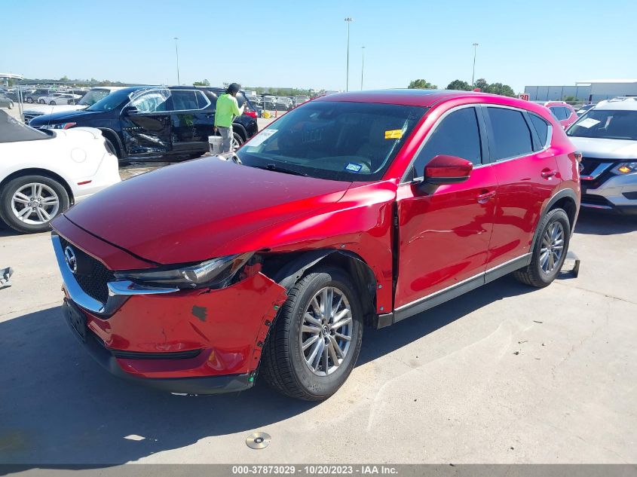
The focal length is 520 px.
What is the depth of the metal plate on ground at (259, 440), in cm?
282.0
